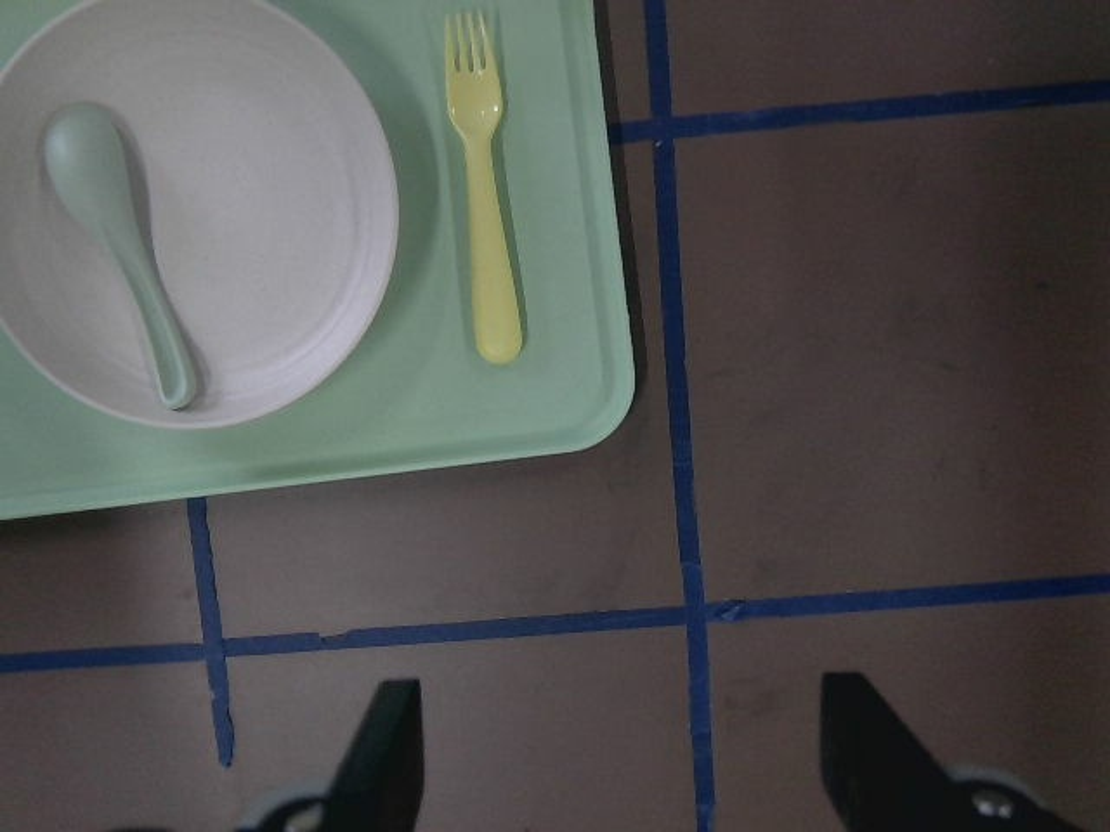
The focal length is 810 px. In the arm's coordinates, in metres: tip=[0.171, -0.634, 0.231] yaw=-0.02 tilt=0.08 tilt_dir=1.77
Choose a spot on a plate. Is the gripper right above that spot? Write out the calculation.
Plate: pixel (264, 163)
Spot straight below the gripper: (596, 523)
Offset right in the picture ≈ -0.154 m
Offset up in the picture ≈ 0.178 m
Picture right, in the arm's axes = (cos(yaw), sin(yaw)) = (cos(-0.02), sin(-0.02)) = (1.000, -0.020)
Picture up, in the arm's axes = (-sin(yaw), cos(yaw)) = (0.020, 1.000)
Move = offset right × picture right + offset up × picture up = -0.154 × (1.000, -0.020) + 0.178 × (0.020, 1.000) = (-0.150, 0.181) m
New position = tip + move = (0.171, -0.634) + (-0.150, 0.181) = (0.021, -0.453) m
Distance to move = √((-0.150)² + 0.181²) = 0.235 m
Lined up (within 0.02 m)? 0.235 ≥ 0.02, so no
